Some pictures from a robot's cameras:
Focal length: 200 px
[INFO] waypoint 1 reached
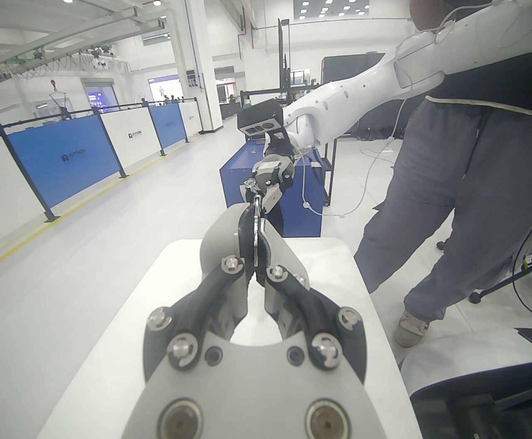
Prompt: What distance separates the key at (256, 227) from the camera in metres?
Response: The camera is 0.12 m from the key at (256, 227).

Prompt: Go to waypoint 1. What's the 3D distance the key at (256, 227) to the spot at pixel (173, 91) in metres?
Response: It's about 7.56 m.

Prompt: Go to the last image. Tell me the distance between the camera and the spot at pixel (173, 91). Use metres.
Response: Somewhere near 6.00 m.

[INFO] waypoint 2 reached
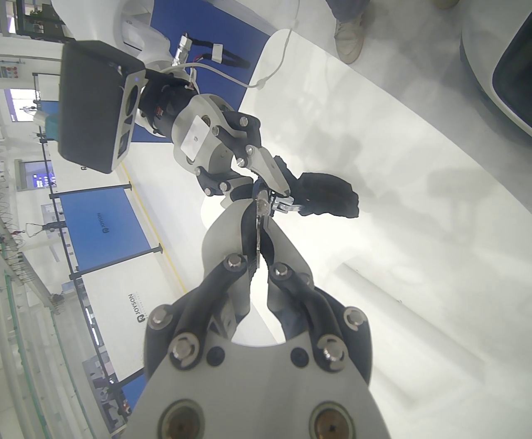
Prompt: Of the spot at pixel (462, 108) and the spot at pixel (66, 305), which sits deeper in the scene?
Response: The spot at pixel (66, 305) is deeper.

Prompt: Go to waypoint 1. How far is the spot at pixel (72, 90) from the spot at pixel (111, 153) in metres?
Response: About 2.81 m apart.

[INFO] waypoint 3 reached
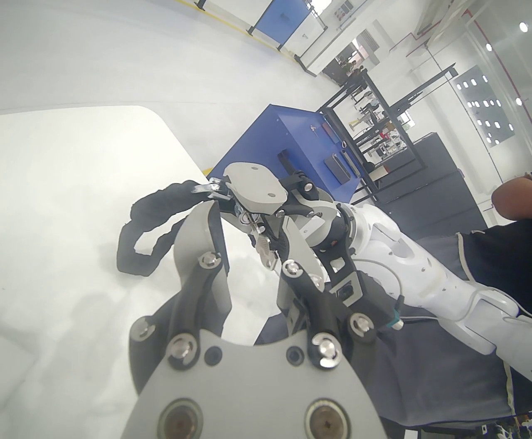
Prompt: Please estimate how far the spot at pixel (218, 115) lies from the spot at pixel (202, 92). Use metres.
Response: The distance is about 0.25 m.

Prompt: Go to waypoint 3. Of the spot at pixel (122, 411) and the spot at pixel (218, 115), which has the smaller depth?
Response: The spot at pixel (122, 411) is the nearer one.

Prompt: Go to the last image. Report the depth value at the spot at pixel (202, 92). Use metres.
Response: 1.82 m from the camera.

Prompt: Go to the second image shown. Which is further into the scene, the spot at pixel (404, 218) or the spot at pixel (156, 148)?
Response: The more distant is the spot at pixel (156, 148).

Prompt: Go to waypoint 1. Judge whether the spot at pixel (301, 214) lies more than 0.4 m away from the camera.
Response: yep

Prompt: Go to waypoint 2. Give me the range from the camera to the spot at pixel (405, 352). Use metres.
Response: Around 0.31 m.

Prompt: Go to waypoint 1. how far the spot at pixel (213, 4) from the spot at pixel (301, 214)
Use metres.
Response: My estimate is 7.81 m.

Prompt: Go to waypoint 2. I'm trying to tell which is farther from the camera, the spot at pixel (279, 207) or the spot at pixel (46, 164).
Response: The spot at pixel (46, 164), by depth.

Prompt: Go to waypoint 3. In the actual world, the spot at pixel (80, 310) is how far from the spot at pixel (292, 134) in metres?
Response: They're about 0.62 m apart.

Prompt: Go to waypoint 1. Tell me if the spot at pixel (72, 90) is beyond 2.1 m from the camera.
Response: yep

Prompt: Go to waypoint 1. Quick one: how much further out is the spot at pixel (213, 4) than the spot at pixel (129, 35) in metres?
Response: The spot at pixel (213, 4) is 0.80 m farther back.

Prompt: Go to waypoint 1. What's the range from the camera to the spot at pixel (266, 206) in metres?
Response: Depth: 0.31 m.

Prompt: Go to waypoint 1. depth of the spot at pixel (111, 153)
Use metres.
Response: About 3.40 m.

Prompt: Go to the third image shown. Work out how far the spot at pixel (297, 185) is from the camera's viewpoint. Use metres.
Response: Somewhere near 0.17 m.

